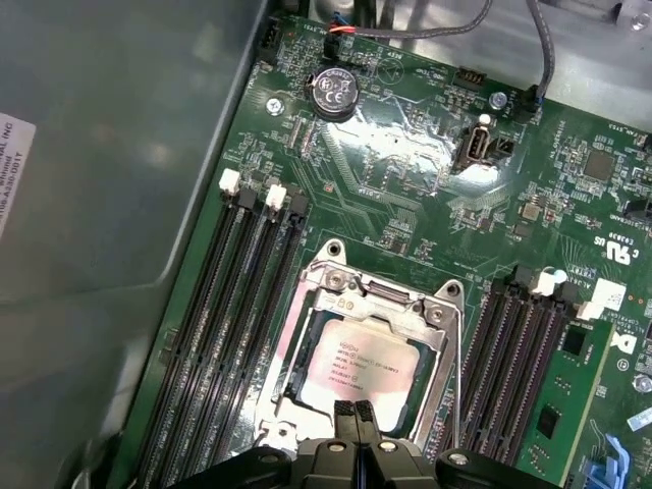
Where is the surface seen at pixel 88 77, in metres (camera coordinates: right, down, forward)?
(-0.055, -0.040, 0.092)

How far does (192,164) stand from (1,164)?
3.47 inches

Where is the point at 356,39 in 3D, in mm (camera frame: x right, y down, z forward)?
(13, -96, 182)

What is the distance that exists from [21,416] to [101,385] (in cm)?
4.3

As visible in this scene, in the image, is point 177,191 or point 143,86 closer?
point 143,86

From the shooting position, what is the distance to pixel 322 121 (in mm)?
182

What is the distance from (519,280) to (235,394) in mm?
129

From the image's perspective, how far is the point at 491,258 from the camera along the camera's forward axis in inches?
7.01

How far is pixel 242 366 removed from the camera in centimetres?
17.6

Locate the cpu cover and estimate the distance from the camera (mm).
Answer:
[324,278], 174 mm

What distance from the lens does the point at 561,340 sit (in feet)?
0.555

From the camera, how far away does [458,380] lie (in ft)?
0.574

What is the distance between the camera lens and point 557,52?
19.3 cm

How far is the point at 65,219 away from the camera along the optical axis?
100mm

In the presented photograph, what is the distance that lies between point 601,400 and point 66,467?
223mm

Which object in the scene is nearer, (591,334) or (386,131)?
(591,334)

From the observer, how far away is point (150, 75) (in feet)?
0.379

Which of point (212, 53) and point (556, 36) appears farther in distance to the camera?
point (556, 36)
